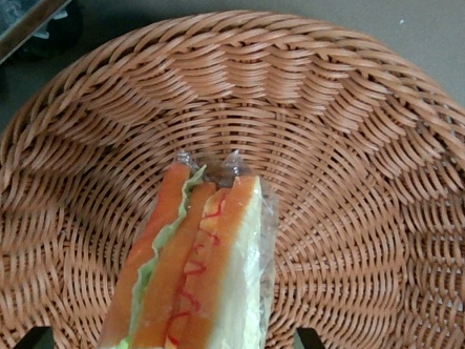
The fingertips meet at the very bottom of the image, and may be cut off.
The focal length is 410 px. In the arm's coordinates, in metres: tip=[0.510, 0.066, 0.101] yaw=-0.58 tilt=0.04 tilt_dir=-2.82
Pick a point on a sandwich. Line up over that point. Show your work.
Sandwich: pixel (189, 283)
Spot straight below the gripper: (177, 334)
Error right in the picture ≈ 0.005 m
Error up in the picture ≈ 0.024 m
Picture right, in the arm's axes = (cos(yaw), sin(yaw)) = (cos(-0.58), sin(-0.58)) = (0.836, -0.548)
Picture up, in the arm's axes = (-sin(yaw), cos(yaw)) = (0.548, 0.836)
Move = error right × picture right + error up × picture up = 0.005 × (0.836, -0.548) + 0.024 × (0.548, 0.836) = (0.017, 0.017) m
Target = tip + move = (0.510, 0.066) + (0.017, 0.017) = (0.527, 0.083) m
Distance to move = √(0.017² + 0.017²) = 0.024 m
Lined up to begin with (within 0.02 m)? 0.024 ≥ 0.02, so no
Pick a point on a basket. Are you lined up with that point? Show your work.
Basket: pixel (394, 263)
Spot straight below the gripper: (177, 334)
Error right in the picture ≈ 0.124 m
Error up in the picture ≈ -0.001 m
Picture right, in the arm's axes = (cos(yaw), sin(yaw)) = (cos(-0.58), sin(-0.58)) = (0.836, -0.548)
Picture up, in the arm's axes = (-sin(yaw), cos(yaw)) = (0.548, 0.836)
Move = error right × picture right + error up × picture up = 0.124 × (0.836, -0.548) + (-0.001) × (0.548, 0.836) = (0.103, -0.069) m
Target = tip + move = (0.510, 0.066) + (0.103, -0.069) = (0.613, -0.003) m
Distance to move = √(0.103² + (-0.069)²) = 0.124 m
Lined up (within 0.02 m)? 0.124 ≥ 0.02, so no
